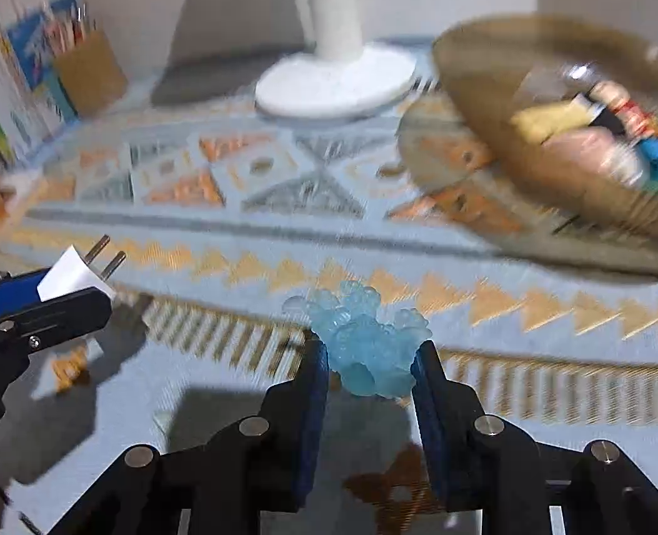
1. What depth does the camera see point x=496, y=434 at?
0.069 m, roughly.
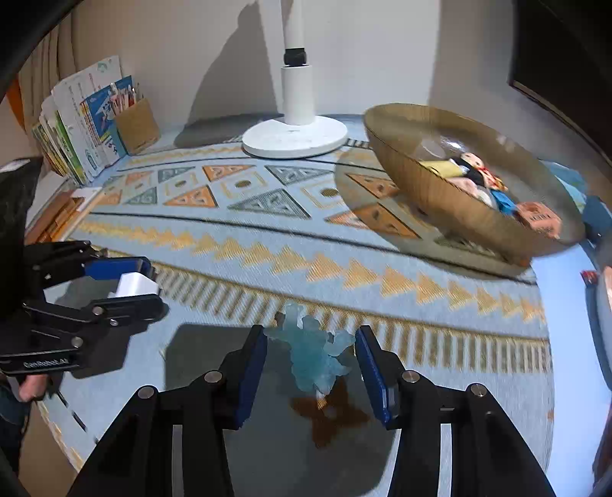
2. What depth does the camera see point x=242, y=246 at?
0.193 m, roughly.
